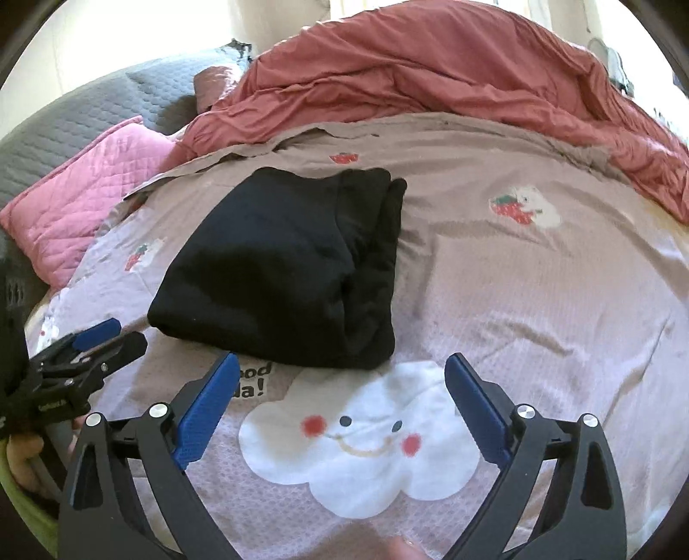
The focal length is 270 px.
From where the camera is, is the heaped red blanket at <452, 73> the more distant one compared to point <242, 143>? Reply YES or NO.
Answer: NO
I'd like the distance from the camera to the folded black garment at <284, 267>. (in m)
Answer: Somewhere near 0.173 meters.
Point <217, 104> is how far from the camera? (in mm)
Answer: 729 millimeters.
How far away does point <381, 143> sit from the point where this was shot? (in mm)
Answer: Around 439 millimeters.
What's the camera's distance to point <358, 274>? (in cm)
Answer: It's 18.9 centimeters away.
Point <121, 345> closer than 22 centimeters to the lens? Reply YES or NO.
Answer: YES
